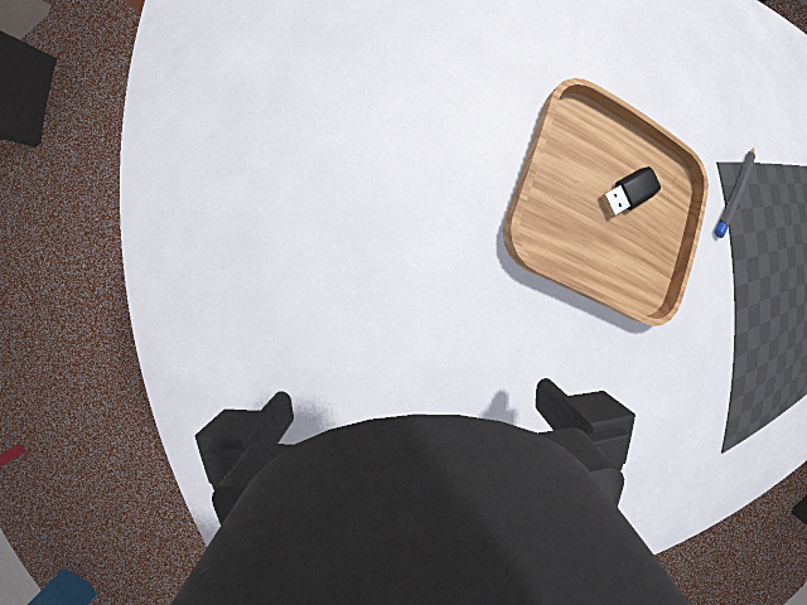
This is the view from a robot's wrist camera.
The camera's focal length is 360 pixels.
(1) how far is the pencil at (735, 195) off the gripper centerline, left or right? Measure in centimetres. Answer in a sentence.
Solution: Lining my fingers up with the pencil at (735, 195) takes a sideways move of 21.2 cm to the right.
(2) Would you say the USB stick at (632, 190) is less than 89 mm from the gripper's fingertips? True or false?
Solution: false
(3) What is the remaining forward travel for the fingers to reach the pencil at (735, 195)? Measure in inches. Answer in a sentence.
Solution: The approach-axis offset between the TCP and the pencil at (735, 195) is 1.1 in.
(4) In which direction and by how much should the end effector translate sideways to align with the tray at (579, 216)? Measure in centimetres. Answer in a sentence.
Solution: The off-center distance of the tray at (579, 216) from the gripper centerline is 8.4 cm to the right.
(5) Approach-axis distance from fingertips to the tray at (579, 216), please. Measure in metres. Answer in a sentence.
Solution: To be level with the tray at (579, 216), the gripper must still advance 0.032 m.
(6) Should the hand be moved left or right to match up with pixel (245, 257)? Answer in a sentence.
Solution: To grasp pixel (245, 257), the jaws have to slide left.
